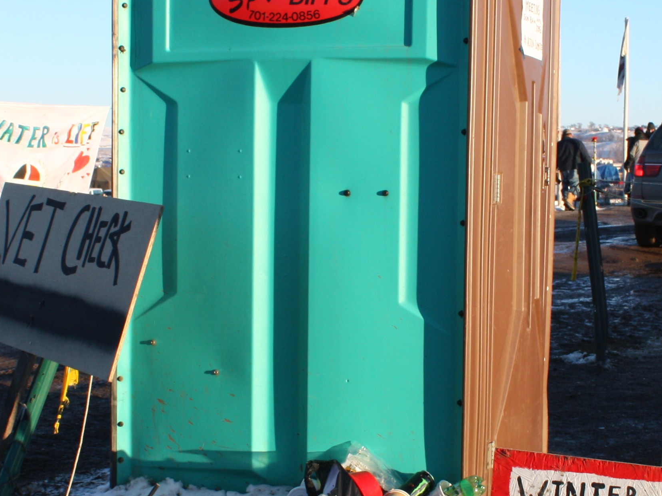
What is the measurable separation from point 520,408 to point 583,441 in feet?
4.45

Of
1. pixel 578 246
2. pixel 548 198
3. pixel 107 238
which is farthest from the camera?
pixel 578 246

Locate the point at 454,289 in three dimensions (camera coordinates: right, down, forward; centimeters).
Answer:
(47, 16, 392)

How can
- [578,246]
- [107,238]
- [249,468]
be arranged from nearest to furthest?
[107,238] → [249,468] → [578,246]

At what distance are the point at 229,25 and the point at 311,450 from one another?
1686mm

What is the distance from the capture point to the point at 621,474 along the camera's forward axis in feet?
8.69

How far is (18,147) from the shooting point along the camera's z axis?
15.9 metres

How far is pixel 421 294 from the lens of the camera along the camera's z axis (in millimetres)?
3979

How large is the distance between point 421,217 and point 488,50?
0.67m

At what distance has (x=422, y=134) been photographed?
3.93 metres

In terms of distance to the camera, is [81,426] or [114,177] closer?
[114,177]

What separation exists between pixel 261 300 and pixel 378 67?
101cm

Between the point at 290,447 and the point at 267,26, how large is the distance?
5.44ft

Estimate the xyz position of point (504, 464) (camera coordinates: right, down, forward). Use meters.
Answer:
(0.46, 0.57, 2.70)

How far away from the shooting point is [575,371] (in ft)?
26.1

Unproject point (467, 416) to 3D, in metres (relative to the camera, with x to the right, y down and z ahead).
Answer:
(0.52, 0.64, 3.94)

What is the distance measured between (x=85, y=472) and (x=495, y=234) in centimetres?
244

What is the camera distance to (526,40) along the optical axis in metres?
4.36

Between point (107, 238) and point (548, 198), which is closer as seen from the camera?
point (107, 238)

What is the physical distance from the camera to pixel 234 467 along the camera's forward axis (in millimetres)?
4230

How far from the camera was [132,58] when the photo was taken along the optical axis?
425 cm

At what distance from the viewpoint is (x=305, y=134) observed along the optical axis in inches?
158
